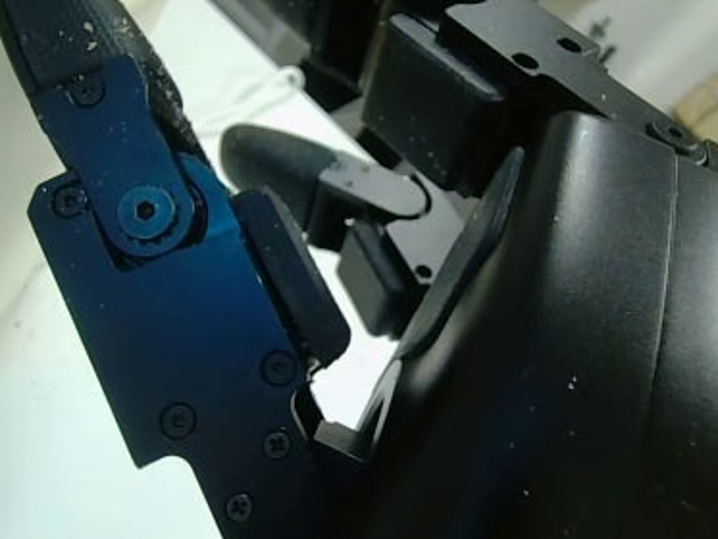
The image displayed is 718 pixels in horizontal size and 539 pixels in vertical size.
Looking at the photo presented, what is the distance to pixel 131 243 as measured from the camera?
0.229ft

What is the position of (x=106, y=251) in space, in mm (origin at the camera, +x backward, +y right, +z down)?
(-70, -30, -2)

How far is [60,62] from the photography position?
2.85 inches

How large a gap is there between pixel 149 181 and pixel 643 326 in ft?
0.188

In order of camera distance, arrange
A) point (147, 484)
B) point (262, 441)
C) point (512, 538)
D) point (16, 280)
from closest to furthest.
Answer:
point (512, 538), point (262, 441), point (16, 280), point (147, 484)

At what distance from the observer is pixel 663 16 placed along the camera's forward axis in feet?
8.199

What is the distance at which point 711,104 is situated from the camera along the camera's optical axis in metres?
2.404

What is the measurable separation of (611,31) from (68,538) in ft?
9.815

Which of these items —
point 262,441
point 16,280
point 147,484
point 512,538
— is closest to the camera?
point 512,538

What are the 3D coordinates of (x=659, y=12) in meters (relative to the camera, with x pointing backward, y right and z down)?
(-2.502, 1.340, -1.147)

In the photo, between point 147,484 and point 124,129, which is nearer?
point 124,129

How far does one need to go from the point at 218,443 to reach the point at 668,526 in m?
0.047

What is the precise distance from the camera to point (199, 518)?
0.246 metres

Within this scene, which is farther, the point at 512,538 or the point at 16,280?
the point at 16,280

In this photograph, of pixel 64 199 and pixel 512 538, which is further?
pixel 64 199

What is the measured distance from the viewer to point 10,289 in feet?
0.676

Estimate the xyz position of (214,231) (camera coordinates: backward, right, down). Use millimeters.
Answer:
(-70, -17, -5)

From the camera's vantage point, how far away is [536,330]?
0.053 m

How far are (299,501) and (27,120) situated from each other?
0.119 m

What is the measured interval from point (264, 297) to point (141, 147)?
2.4 cm

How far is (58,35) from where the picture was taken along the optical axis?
0.073 metres

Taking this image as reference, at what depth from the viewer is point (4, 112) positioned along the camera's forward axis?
0.441ft
